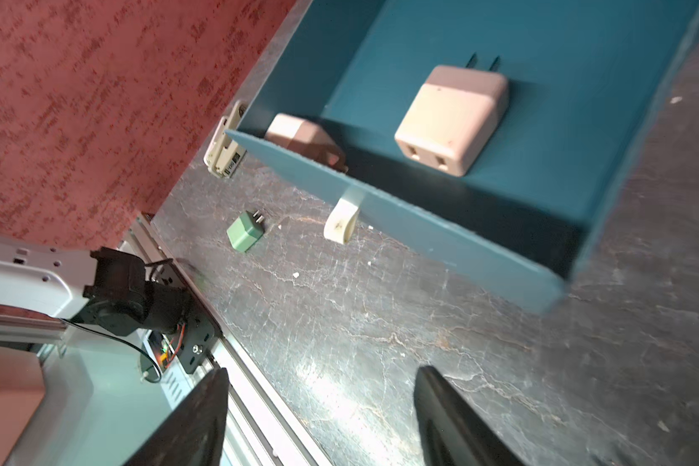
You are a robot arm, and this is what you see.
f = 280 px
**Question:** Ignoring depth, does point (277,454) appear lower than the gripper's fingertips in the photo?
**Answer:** Yes.

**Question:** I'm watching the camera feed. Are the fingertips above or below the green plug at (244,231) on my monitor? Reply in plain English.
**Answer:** In the image, the fingertips are below the green plug at (244,231).

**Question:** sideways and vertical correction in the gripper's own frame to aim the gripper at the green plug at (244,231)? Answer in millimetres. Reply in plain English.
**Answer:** Move 110 millimetres to the left and 107 millimetres down.

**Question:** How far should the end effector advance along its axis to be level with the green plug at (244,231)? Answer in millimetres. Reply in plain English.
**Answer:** Approx. 306 millimetres.

